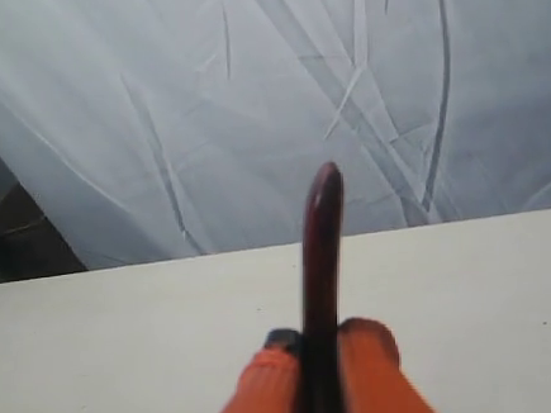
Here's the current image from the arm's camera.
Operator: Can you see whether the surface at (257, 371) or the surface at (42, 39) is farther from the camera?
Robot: Probably the surface at (42, 39).
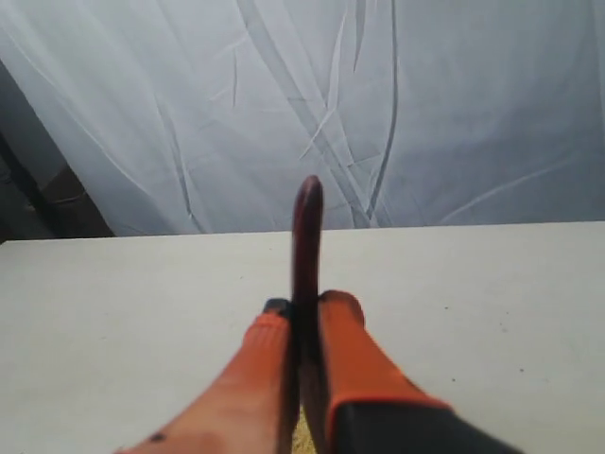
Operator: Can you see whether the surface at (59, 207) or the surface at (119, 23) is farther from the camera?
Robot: Probably the surface at (59, 207).
